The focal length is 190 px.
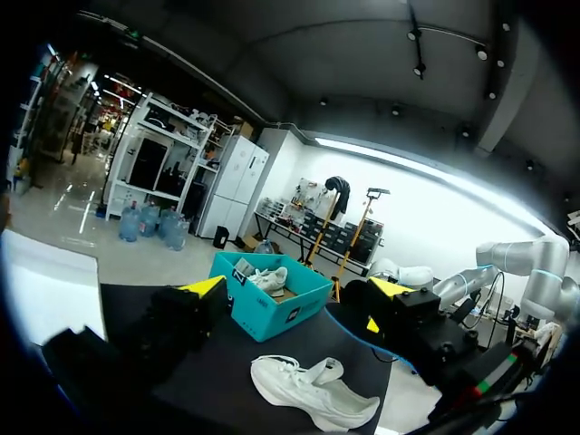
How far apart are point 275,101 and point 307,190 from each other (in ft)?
6.796

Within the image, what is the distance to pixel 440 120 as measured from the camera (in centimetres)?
236.6

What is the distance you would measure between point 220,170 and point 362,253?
2.730 m

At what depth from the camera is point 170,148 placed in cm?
255.6

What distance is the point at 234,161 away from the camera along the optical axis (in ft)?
10.480

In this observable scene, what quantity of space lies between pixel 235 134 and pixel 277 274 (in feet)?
10.214

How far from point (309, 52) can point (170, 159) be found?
2.864 m

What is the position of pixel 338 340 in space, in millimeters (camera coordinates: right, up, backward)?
(163, -471, -580)

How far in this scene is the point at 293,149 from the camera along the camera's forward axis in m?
4.106

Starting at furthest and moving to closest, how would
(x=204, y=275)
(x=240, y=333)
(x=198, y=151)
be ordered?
(x=198, y=151) > (x=204, y=275) > (x=240, y=333)

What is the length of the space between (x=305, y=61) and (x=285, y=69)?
1.660 ft

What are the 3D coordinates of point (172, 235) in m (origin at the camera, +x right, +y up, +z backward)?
(-1.703, -0.309, -2.270)

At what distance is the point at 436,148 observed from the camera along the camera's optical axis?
2.490 metres

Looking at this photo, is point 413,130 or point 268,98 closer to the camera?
point 413,130

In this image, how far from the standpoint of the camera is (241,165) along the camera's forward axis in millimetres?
3351

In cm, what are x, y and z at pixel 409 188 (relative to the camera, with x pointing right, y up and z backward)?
(207.7, 45.3, -299.8)

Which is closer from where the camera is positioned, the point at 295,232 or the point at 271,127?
the point at 295,232

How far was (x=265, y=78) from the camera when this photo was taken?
3.058 metres

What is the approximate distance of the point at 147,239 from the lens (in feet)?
6.864

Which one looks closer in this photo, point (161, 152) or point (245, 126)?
point (161, 152)

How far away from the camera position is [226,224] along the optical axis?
3.539m

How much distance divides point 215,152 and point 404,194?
3507 mm

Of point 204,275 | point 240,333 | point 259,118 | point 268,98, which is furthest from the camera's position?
point 259,118
